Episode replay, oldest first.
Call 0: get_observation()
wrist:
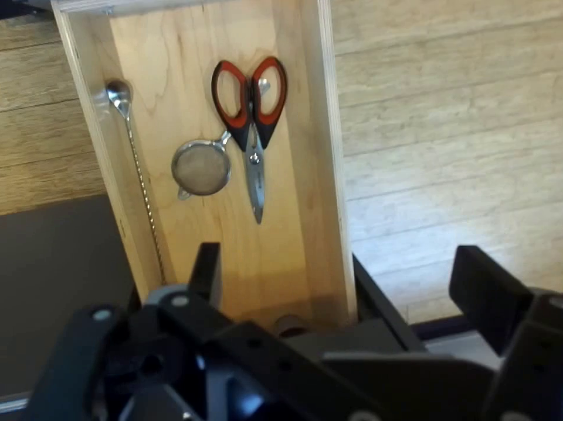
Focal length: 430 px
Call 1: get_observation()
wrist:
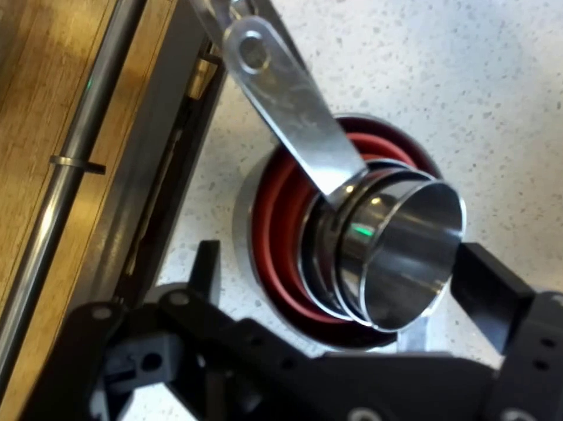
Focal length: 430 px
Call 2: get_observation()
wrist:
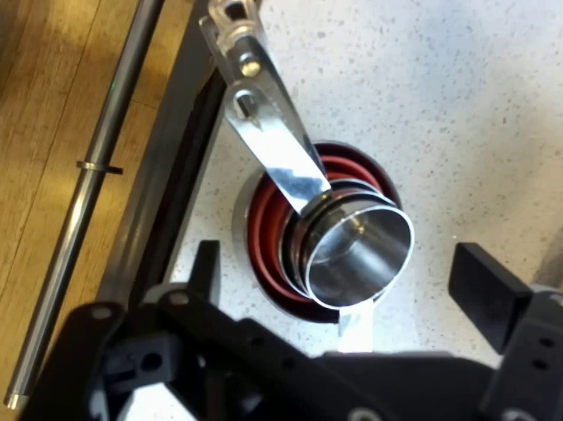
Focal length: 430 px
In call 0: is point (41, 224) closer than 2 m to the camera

Yes.

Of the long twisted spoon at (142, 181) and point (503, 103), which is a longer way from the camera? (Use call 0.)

The farther one is point (503, 103).

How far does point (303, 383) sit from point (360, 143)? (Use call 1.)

~0.098 m

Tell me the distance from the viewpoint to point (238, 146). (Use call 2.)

The depth is 0.237 m.

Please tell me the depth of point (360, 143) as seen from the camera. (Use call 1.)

The depth is 0.155 m.

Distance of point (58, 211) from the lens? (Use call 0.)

Around 1.007 m.

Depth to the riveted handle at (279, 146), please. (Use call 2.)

0.176 m from the camera.

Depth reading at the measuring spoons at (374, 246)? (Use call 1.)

Depth: 0.133 m.

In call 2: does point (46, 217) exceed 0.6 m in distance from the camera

Yes.

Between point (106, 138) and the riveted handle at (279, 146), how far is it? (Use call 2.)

Close to 0.158 m.

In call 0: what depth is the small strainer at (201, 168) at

Its depth is about 0.561 m.

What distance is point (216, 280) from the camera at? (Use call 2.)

Approximately 0.143 m.

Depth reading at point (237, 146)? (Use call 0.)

About 0.559 m.

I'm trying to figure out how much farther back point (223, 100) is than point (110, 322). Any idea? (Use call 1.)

Roughly 0.089 m.

